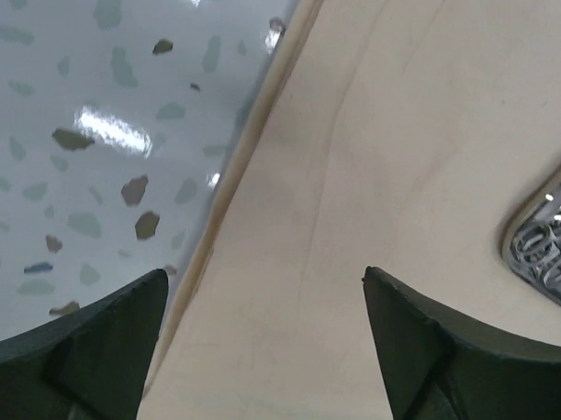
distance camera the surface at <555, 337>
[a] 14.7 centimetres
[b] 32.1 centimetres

[b]

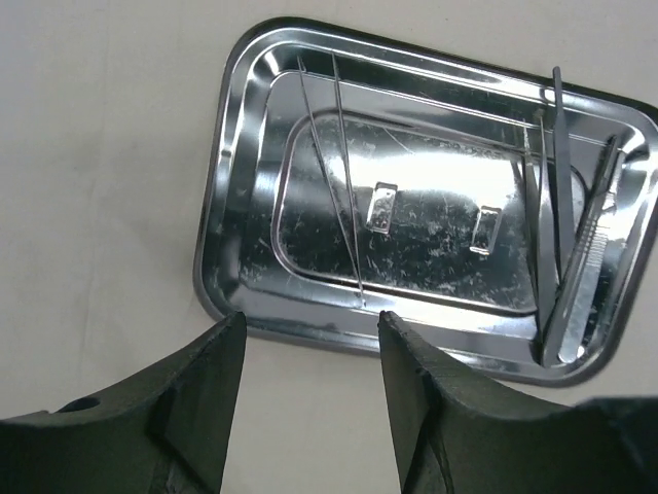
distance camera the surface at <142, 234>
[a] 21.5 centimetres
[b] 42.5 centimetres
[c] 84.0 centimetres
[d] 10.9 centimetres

[a]

